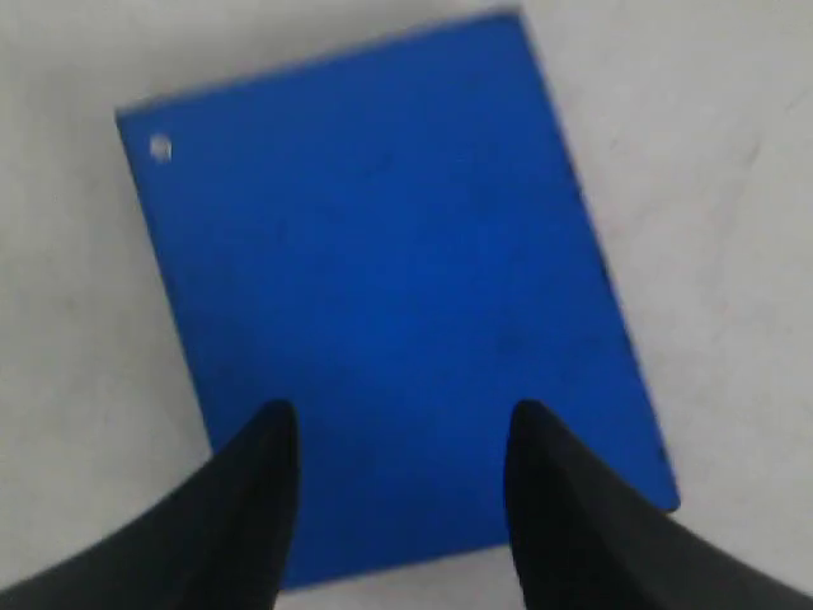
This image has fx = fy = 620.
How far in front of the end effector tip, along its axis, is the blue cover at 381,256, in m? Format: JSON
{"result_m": 0.091}
